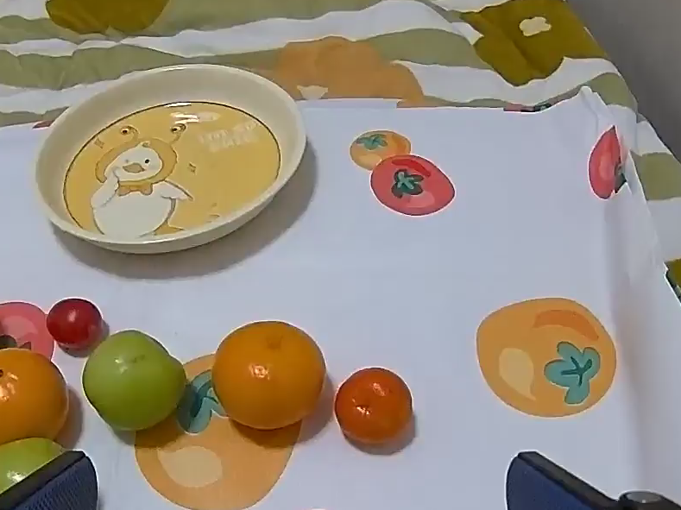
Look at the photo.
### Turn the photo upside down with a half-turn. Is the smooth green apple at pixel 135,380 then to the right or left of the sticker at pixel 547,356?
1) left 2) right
2

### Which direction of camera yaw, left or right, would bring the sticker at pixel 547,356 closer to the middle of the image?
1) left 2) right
2

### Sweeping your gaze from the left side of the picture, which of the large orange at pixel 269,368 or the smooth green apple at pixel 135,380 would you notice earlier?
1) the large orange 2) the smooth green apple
2

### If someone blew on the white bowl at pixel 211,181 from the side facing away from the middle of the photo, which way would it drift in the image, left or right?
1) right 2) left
1

